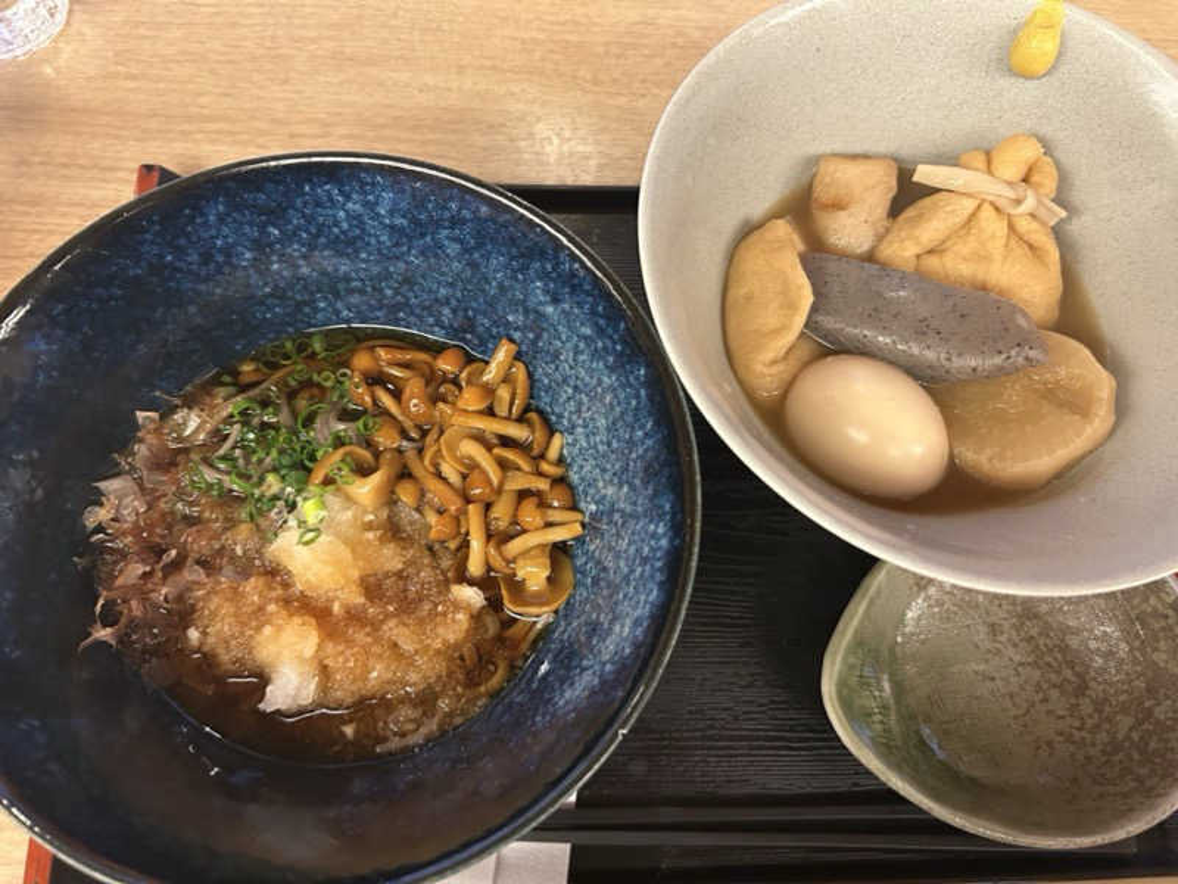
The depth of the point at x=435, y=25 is 16.3 inches.
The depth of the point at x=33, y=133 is 15.5 inches.
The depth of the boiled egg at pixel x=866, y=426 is 11.5 inches.
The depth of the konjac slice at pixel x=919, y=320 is 12.0 inches.
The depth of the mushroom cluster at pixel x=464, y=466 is 13.2 inches.
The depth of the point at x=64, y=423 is 12.3 inches.
